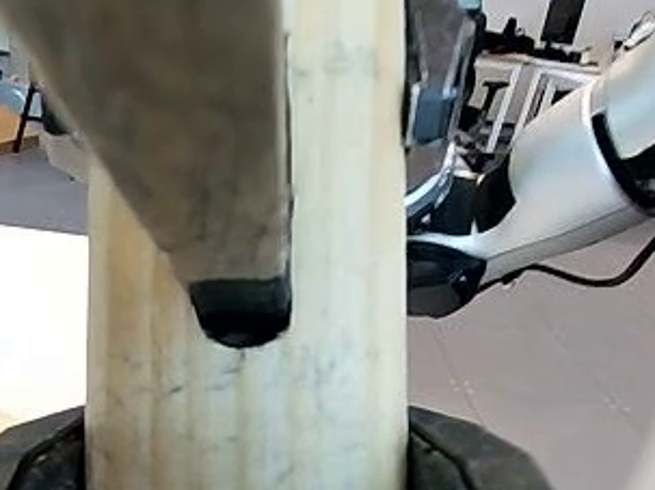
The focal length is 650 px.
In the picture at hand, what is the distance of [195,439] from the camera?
0.076m

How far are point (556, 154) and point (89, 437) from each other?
0.341 metres

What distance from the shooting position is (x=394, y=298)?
3.32 inches

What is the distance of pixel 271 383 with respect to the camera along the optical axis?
78 millimetres

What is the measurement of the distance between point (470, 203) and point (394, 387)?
32.3 cm

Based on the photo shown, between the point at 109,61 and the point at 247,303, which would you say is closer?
the point at 109,61

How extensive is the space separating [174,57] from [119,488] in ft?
0.176

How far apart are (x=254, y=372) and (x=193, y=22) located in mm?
46

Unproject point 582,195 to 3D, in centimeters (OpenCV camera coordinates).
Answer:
(12.7, -2.2, 37.0)

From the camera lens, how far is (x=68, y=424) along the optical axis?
0.080 metres

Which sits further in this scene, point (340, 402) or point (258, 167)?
point (340, 402)

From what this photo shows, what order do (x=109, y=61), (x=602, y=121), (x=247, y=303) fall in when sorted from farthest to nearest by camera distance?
1. (x=602, y=121)
2. (x=247, y=303)
3. (x=109, y=61)

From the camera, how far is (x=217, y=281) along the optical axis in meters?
0.069

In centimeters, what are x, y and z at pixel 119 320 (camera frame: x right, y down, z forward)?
(-2.6, 0.9, 7.9)

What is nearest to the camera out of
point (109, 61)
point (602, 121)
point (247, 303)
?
point (109, 61)

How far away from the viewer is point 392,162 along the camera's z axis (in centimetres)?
9.0

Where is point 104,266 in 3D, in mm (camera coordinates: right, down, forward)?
(-28, 2, 82)

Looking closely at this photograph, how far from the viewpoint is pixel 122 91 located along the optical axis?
0.045 meters

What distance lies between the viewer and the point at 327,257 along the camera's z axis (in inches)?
3.28

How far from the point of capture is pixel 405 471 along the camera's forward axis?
3.16 inches

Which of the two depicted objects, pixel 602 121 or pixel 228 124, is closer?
pixel 228 124

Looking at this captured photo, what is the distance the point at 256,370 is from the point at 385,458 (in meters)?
0.019
